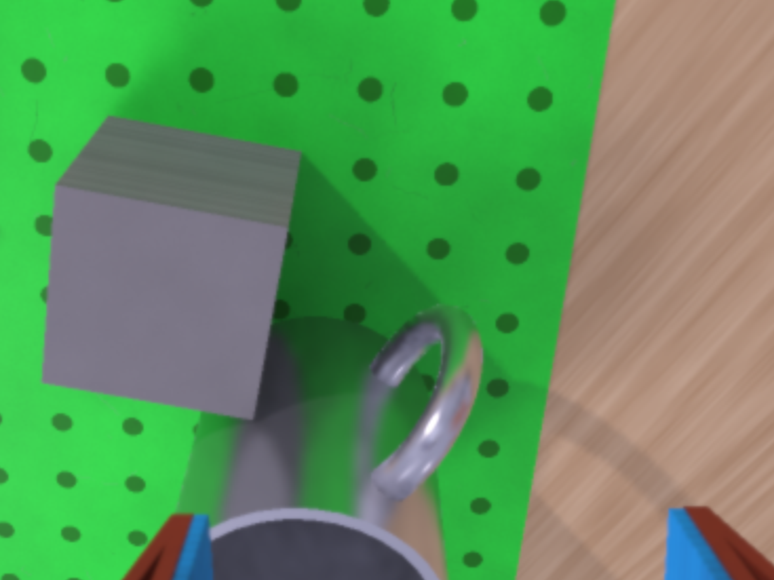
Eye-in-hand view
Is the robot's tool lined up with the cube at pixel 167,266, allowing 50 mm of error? No.
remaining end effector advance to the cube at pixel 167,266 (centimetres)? 9.2 cm.
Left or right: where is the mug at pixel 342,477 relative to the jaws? Left.
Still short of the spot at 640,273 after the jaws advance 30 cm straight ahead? No.
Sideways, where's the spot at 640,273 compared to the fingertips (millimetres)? 70 mm to the right.
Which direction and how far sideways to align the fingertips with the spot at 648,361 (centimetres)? 7.7 cm to the right.
